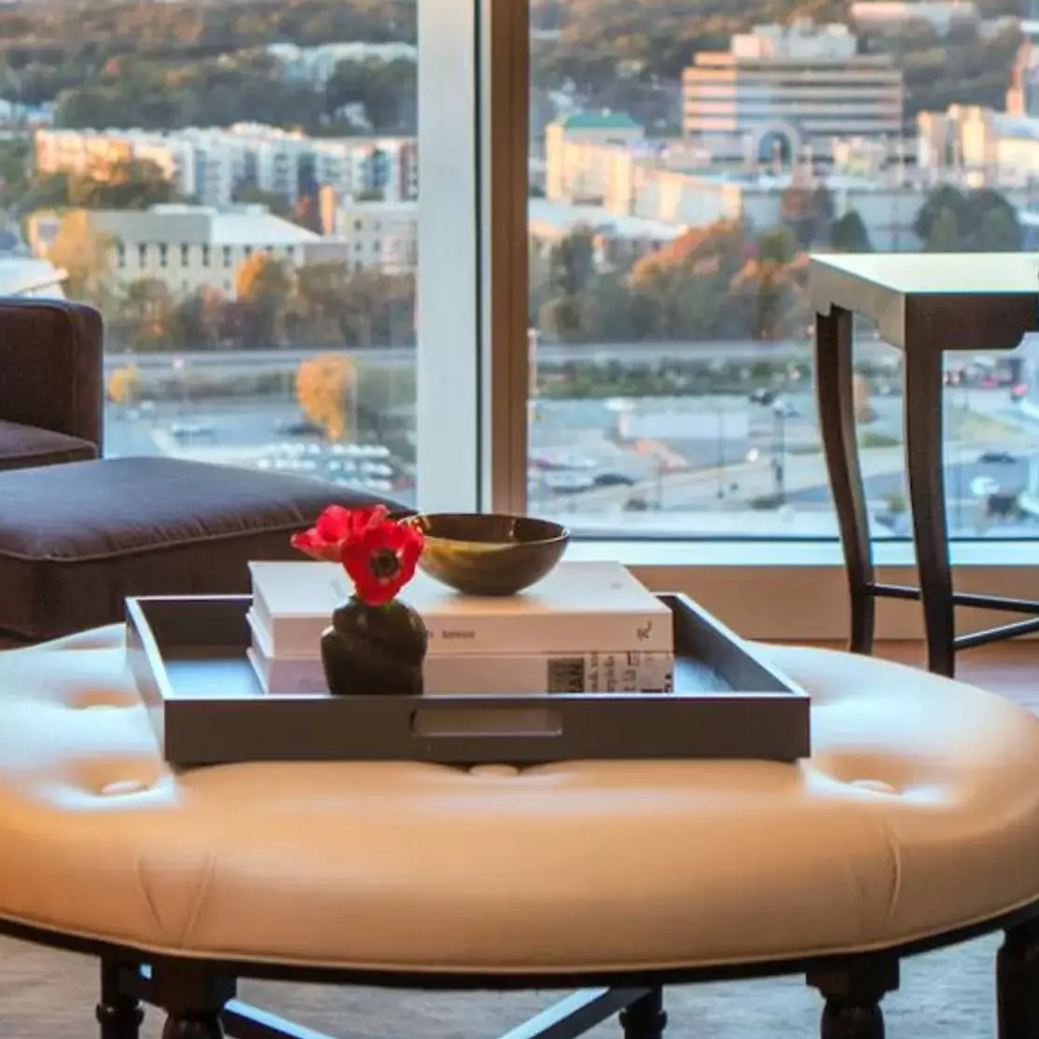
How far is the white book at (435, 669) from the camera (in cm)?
219.1
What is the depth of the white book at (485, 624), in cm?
219.9
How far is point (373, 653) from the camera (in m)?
2.148
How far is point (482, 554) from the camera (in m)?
2.297
